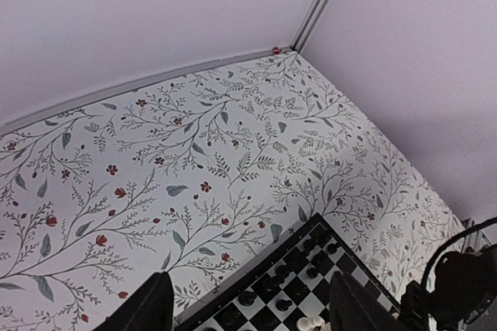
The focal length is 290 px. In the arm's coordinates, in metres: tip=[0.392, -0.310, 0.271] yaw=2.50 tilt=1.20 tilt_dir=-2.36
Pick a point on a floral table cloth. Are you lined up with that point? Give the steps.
Floral table cloth: at (183, 174)
Where the gripper would land if lowered vertically: (173, 327)
Error right in the picture ~ -0.013 m (as if seen from straight overhead; perspective puts the point's pixel right of the landing spot)
Error up in the picture ~ 0.219 m
Picture right, in the arm's axes = (cos(yaw), sin(yaw)) = (cos(2.50), sin(2.50)) = (-0.801, 0.598)
Picture up, in the arm's axes = (-sin(yaw), cos(yaw)) = (-0.598, -0.801)
Move = error right * picture right + error up * picture up = -0.013 * (-0.801, 0.598) + 0.219 * (-0.598, -0.801) = (-0.121, -0.183) m
New position = tip + move = (0.392, -0.310) + (-0.121, -0.183) = (0.271, -0.493) m
Distance to move = sqrt((-0.121)**2 + (-0.183)**2) = 0.219 m
Lined up (within 0.02 m)? 0.219 >= 0.02, so no
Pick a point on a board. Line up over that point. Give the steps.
Board: at (274, 326)
Where the gripper would land if lowered vertically: (173, 327)
Error right in the picture ~ 0.122 m
Error up in the picture ~ 0.009 m
Picture right, in the arm's axes = (cos(yaw), sin(yaw)) = (cos(2.50), sin(2.50)) = (-0.801, 0.598)
Picture up, in the arm's axes = (-sin(yaw), cos(yaw)) = (-0.598, -0.801)
Move = error right * picture right + error up * picture up = 0.122 * (-0.801, 0.598) + 0.009 * (-0.598, -0.801) = (-0.103, 0.066) m
New position = tip + move = (0.392, -0.310) + (-0.103, 0.066) = (0.289, -0.244) m
Distance to move = sqrt((-0.103)**2 + 0.066**2) = 0.122 m
Lined up before the move (within 0.02 m)? 0.122 >= 0.02, so no
